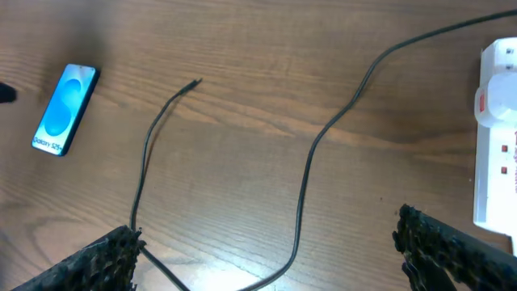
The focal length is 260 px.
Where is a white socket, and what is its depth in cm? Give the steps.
Pixel: (497, 145)
Edges: (494, 40), (494, 232)
Size in pixels = 232 - 40 = 192 px
Physical size ~ 20.0 cm
Depth = focal length * physical size / size in pixels = 260 * 20.0 / 192 = 27.1 cm
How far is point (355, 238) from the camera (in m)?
0.293
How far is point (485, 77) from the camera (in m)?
0.286
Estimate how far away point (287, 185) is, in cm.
32.4
